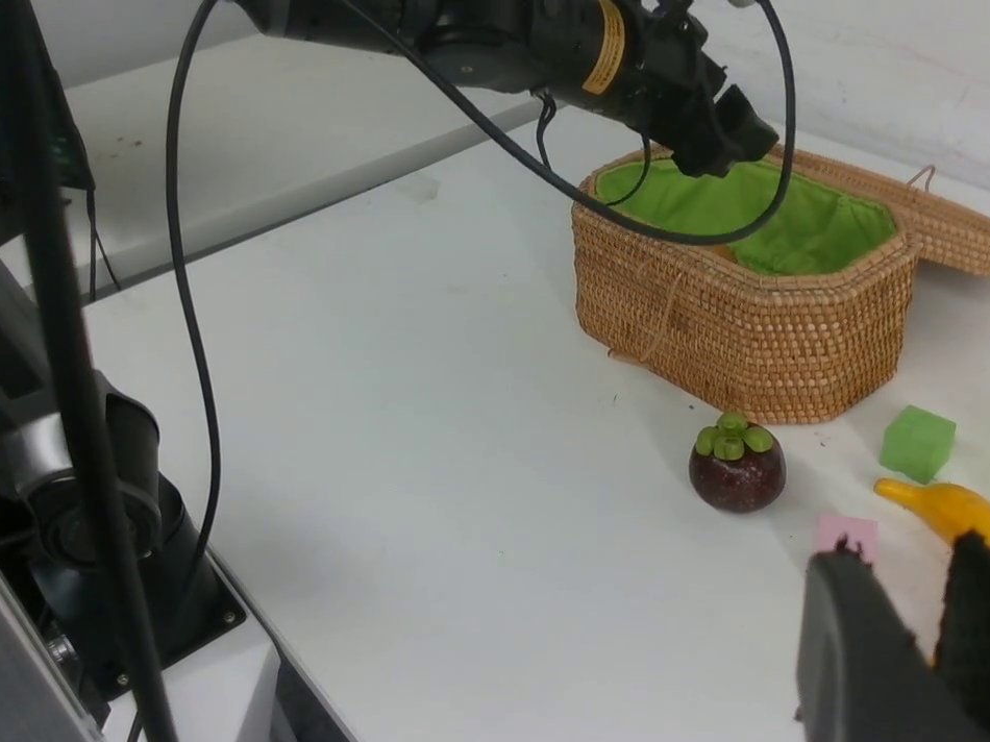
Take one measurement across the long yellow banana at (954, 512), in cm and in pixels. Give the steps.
True span ≈ 3.5 cm
Edges: (938, 535), (970, 490)
Apparent span = √((970 − 938)² + (535 − 490)²) = 55 px
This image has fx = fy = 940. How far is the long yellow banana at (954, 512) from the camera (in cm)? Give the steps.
Distance from the camera = focal length × true span ÷ apparent span = 940 × 3.5 ÷ 55 = 59.8 cm
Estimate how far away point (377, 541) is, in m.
0.670
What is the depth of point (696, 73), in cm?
54.3
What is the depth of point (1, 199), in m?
1.126
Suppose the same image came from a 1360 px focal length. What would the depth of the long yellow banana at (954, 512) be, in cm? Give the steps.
Distance from the camera = focal length × true span ÷ apparent span = 1360 × 3.5 ÷ 55 = 86.5 cm
